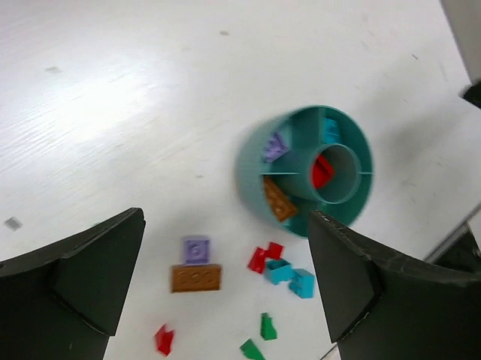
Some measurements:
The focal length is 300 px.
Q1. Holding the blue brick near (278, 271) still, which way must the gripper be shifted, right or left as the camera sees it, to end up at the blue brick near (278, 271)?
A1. Right

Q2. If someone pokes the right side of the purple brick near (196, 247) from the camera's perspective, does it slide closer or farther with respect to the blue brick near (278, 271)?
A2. Farther

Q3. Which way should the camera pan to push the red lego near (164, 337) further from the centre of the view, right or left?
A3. Right

